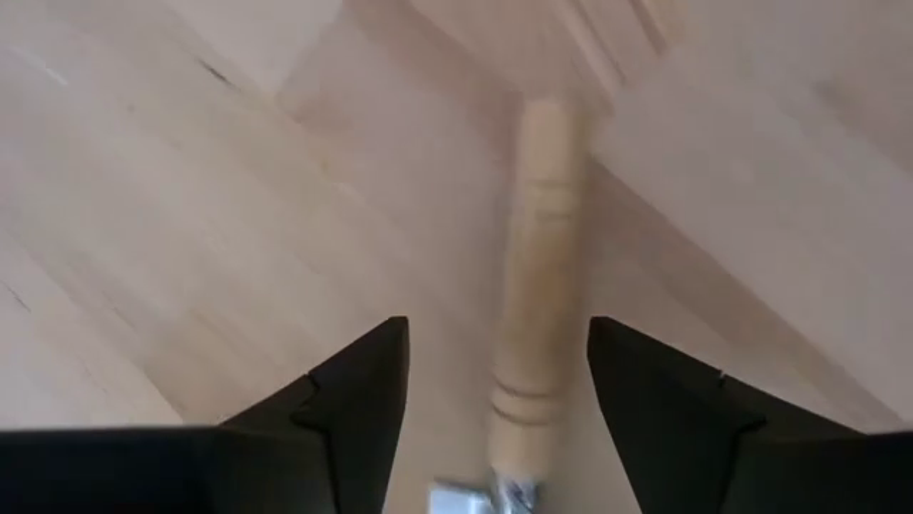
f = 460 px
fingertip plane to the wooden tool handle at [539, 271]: 0.8 in
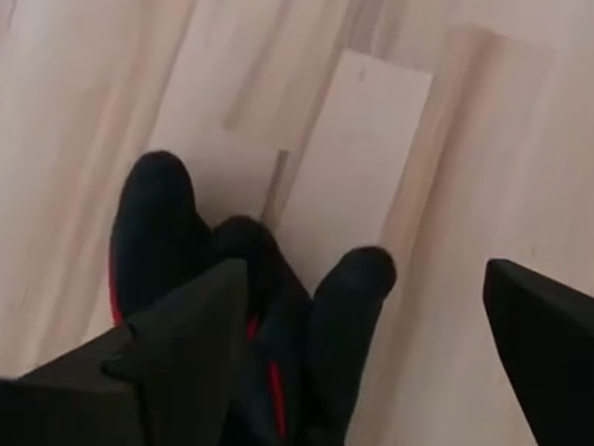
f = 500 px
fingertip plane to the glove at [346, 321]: 1.8 in
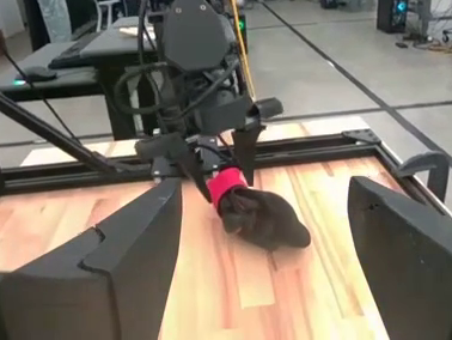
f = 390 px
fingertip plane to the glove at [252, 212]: 14.7 in
